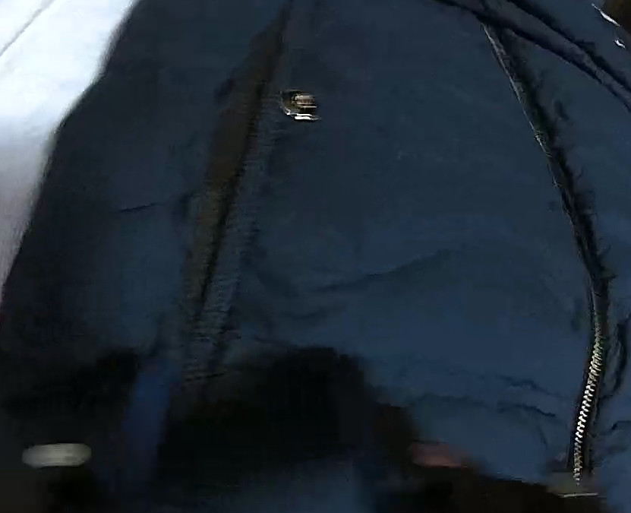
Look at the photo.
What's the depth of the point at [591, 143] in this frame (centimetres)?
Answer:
Around 25.8cm.
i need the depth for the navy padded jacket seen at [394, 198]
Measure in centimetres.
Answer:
It's 15.3cm away.
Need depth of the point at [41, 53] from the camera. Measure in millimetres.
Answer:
155mm from the camera.
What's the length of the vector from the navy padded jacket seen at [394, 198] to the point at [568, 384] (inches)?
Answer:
4.0in or so.
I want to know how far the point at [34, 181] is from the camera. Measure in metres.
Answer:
Somewhere near 0.134m.
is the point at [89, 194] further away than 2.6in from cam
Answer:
Yep.
